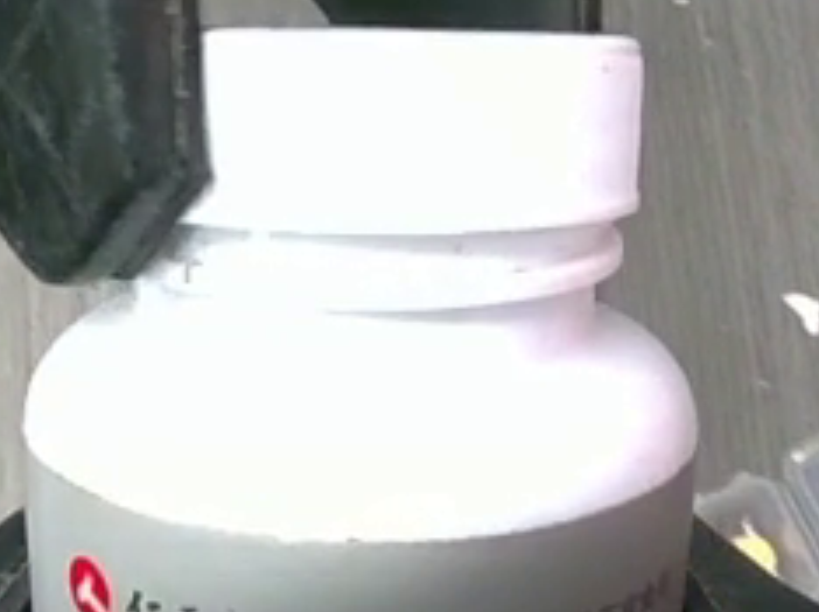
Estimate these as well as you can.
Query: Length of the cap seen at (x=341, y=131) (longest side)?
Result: My estimate is 2.9 cm.
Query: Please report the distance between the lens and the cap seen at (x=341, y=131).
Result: I'd estimate 8.4 cm.
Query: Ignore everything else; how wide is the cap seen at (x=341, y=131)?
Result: Probably around 1.2 cm.
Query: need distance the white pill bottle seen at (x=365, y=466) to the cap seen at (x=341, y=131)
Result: Close to 2.1 cm.
